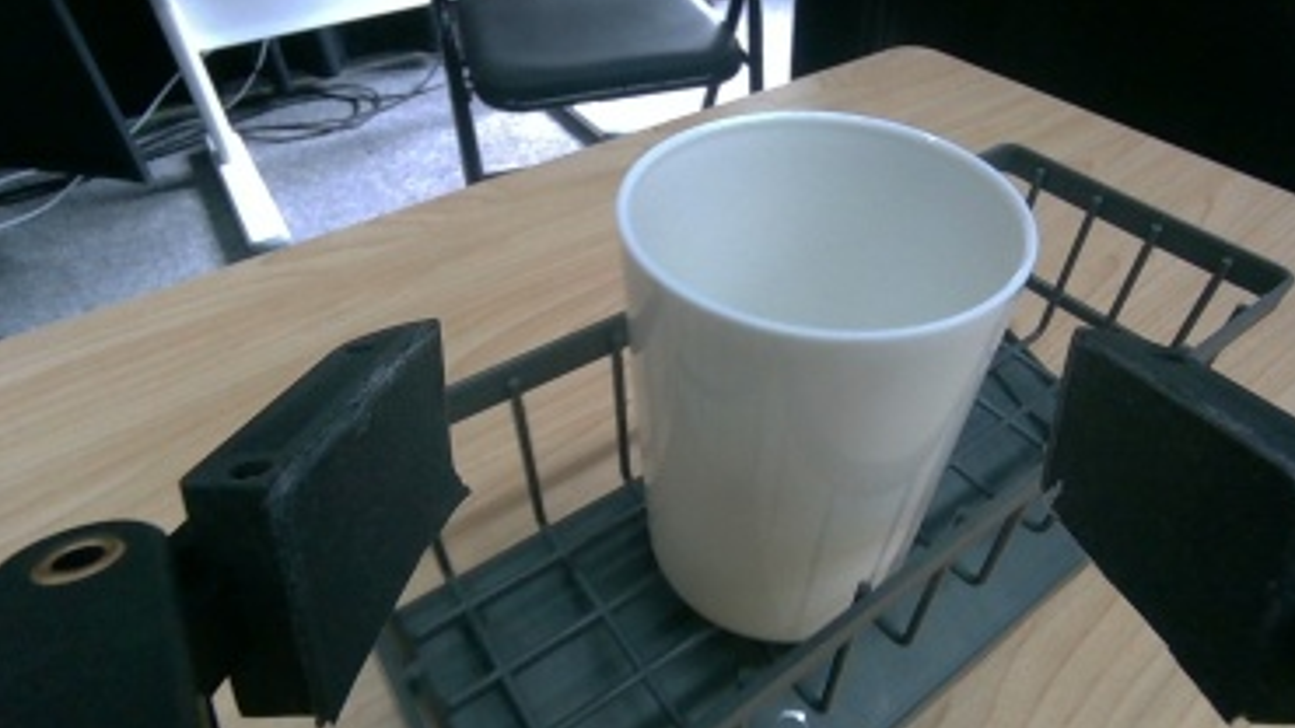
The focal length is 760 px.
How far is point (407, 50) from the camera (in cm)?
208.9
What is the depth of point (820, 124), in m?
0.17
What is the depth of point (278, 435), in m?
0.07
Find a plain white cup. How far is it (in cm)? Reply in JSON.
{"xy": [831, 236], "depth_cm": 18.0}
